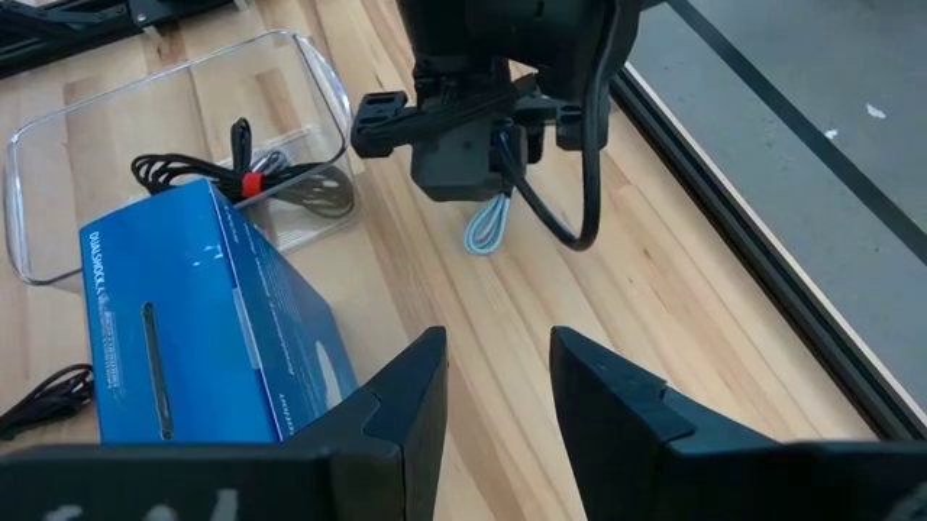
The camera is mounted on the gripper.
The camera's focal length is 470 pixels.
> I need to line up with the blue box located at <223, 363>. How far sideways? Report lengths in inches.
The TCP must translate sideways to align with the blue box located at <223, 363>, by 4.1 in left.
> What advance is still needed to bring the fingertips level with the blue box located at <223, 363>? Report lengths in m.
For the fingertips to be even with the blue box located at <223, 363>, the arm must advance 0.063 m.
